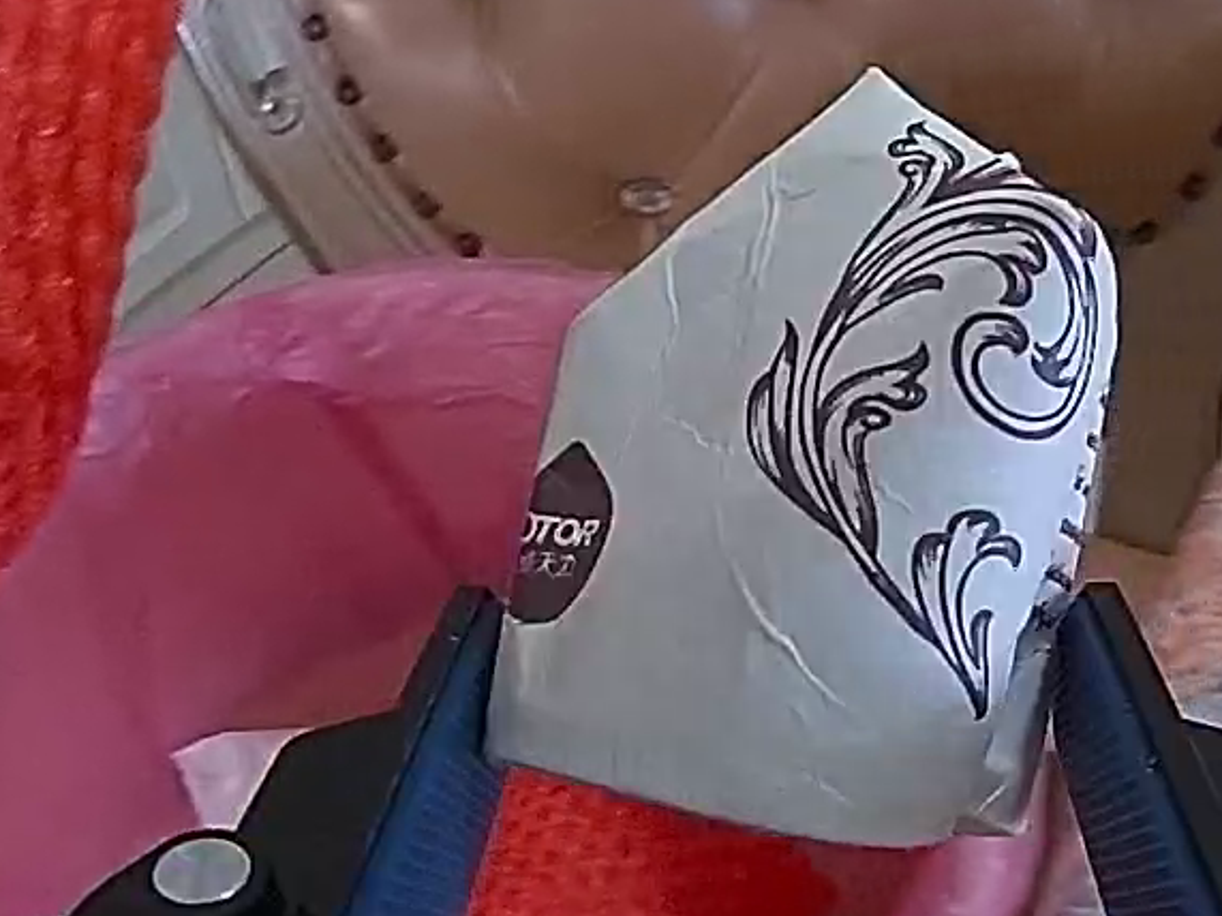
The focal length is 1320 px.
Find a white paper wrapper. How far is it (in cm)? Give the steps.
Pixel: (818, 465)
Endpoints: (555, 396), (1086, 506)
Apparent size = √((1086 - 555)² + (506 - 396)²) = 542 px
True size ≈ 4.4 cm
Depth = focal length · true size / apparent size = 1320 · 4.4 / 542 = 10.7 cm
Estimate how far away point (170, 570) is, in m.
0.30
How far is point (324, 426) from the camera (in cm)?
30.9
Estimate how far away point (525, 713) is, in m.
0.10
